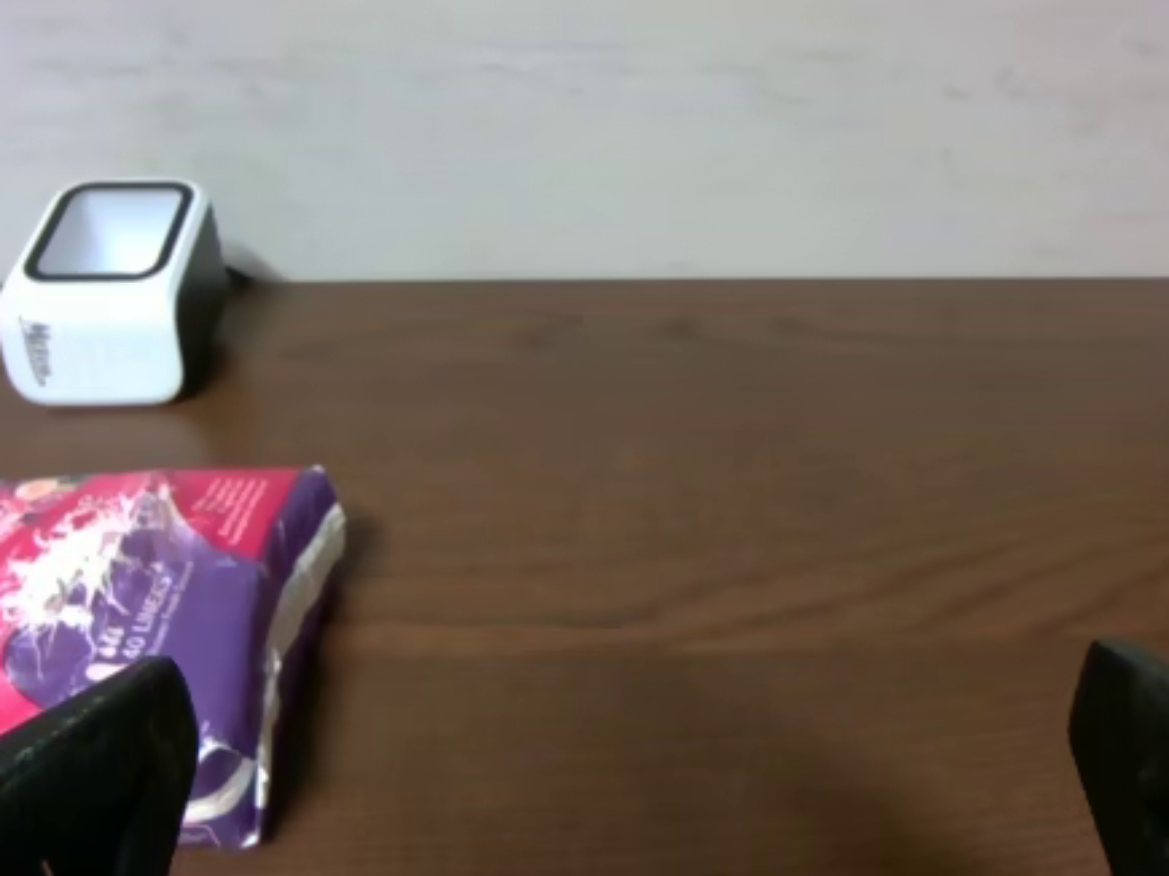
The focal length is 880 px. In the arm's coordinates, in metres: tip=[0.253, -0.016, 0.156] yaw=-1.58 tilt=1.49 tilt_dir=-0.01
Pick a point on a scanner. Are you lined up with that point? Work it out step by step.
Scanner: at (106, 294)
Going straight down, the gripper lands: below the picture
Offset right in the picture ≈ -0.254 m
Offset up in the picture ≈ 0.332 m
Picture right, in the arm's axes = (cos(yaw), sin(yaw)) = (cos(-1.58), sin(-1.58)) = (-0.009, -1.000)
Picture up, in the arm's axes = (-sin(yaw), cos(yaw)) = (1.000, -0.009)
Move = offset right × picture right + offset up × picture up = -0.254 × (-0.009, -1.000) + 0.332 × (1.000, -0.009) = (0.334, 0.251) m
New position = tip + move = (0.253, -0.016) + (0.334, 0.251) = (0.587, 0.235) m
Distance to move = √(0.334² + 0.251²) = 0.418 m
Lined up (within 0.02 m)? 0.418 ≥ 0.02, so no
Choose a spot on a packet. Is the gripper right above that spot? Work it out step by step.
Packet: at (87, 616)
Going straight down, the gripper lands: below the picture
Offset right in the picture ≈ -0.149 m
Offset up in the picture ≈ 0.116 m
Picture right, in the arm's axes = (cos(yaw), sin(yaw)) = (cos(-1.58), sin(-1.58)) = (-0.009, -1.000)
Picture up, in the arm's axes = (-sin(yaw), cos(yaw)) = (1.000, -0.009)
Move = offset right × picture right + offset up × picture up = -0.149 × (-0.009, -1.000) + 0.116 × (1.000, -0.009) = (0.117, 0.148) m
New position = tip + move = (0.253, -0.016) + (0.117, 0.148) = (0.370, 0.132) m
Distance to move = √(0.117² + 0.148²) = 0.189 m
Lined up (within 0.02 m)? 0.189 ≥ 0.02, so no
